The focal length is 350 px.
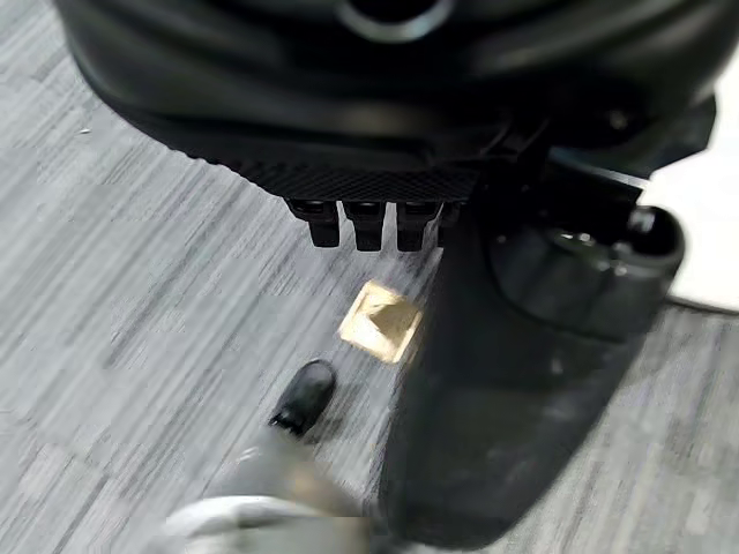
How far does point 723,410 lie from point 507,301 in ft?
2.92

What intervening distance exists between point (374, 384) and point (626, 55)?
58.6 centimetres

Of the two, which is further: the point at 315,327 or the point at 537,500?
the point at 315,327

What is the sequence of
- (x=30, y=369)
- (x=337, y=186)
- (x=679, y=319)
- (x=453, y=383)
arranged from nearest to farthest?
(x=453, y=383), (x=337, y=186), (x=30, y=369), (x=679, y=319)

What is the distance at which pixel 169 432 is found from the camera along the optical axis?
1.815ft

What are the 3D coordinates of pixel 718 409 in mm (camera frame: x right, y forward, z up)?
(624, 657, -217)

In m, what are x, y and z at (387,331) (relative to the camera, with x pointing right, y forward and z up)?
(0.000, 0.617, -0.068)

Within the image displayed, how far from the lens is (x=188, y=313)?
1.938 ft

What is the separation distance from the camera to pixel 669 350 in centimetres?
67.3

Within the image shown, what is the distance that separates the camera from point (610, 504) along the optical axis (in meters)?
0.61

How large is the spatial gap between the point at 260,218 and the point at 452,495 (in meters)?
0.64

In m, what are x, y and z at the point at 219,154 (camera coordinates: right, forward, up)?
(-0.030, 0.063, 0.025)

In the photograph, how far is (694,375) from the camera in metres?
0.67

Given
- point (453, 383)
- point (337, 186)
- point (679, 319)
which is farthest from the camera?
point (679, 319)

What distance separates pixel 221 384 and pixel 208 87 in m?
0.61

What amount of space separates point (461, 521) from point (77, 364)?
2.333 ft

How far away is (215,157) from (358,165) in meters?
0.03

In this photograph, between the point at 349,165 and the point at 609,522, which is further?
the point at 609,522

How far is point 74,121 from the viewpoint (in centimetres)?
64.1

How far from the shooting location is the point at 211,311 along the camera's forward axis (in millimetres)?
595

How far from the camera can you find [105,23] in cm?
4.4

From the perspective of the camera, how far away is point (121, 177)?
62.7cm

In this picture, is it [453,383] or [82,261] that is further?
[82,261]
